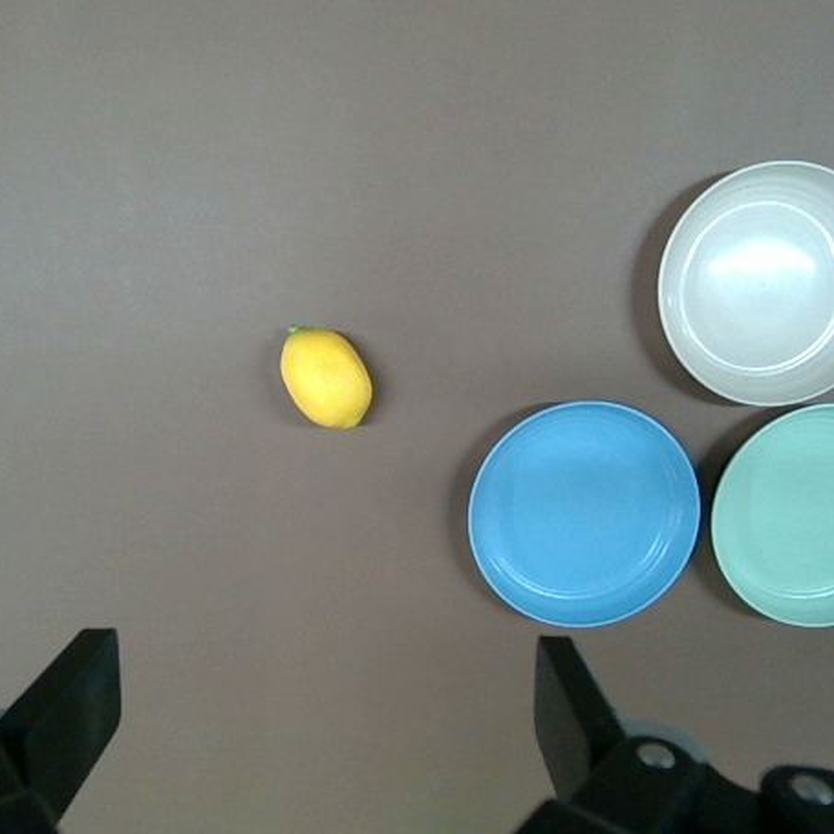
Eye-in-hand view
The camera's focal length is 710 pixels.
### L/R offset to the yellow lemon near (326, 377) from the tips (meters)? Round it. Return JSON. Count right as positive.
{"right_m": -0.03}

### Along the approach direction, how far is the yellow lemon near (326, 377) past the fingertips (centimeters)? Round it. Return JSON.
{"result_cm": 39}

